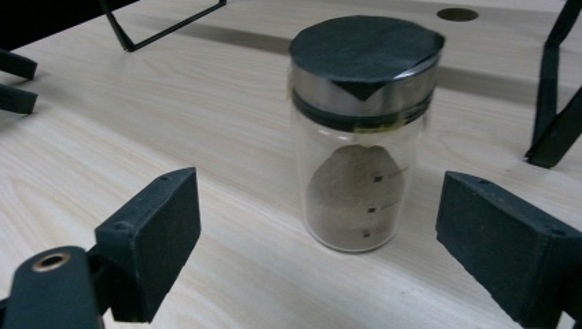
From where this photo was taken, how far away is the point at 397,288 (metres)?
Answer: 0.150 m
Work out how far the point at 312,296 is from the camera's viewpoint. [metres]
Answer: 0.150 m
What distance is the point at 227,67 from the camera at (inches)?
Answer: 13.3 in
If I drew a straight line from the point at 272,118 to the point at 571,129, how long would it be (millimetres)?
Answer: 200 mm
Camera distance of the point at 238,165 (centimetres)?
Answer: 22.4 cm
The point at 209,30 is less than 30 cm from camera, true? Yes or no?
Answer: no
